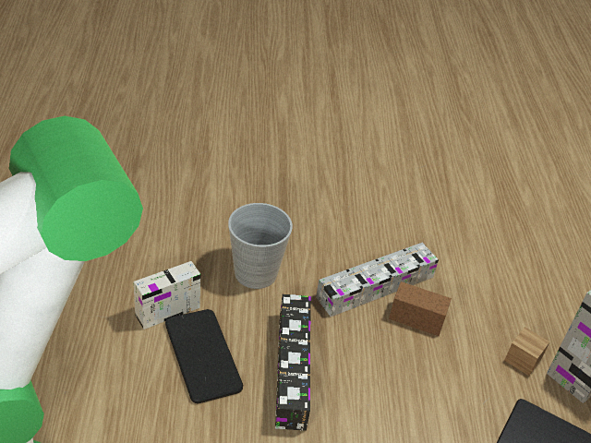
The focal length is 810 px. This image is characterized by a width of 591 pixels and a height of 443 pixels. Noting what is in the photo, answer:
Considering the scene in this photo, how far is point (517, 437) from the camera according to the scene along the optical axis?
1.036 meters

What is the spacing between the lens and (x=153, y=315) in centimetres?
111.1

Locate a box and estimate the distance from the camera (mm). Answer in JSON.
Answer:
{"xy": [375, 279], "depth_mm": 1178}

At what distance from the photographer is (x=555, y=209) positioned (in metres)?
1.396

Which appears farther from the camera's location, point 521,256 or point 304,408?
point 521,256

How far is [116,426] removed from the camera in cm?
100.5

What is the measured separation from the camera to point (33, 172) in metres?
0.654

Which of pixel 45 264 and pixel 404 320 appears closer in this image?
pixel 45 264

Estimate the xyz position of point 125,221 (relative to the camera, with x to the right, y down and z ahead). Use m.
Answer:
(-0.141, 0.000, 0.675)

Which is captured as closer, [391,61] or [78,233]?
[78,233]

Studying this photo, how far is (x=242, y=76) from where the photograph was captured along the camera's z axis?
1608 millimetres

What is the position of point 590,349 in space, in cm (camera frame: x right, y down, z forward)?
(38.1, 16.5, 105.0)

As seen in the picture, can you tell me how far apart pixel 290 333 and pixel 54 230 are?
496 mm

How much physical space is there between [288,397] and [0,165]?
0.661 metres

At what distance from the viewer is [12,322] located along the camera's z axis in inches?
28.09

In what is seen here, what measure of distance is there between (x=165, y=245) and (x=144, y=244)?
3.2cm

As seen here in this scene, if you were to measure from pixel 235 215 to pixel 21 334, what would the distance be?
1.597ft

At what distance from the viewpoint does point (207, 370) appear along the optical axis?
3.510 feet
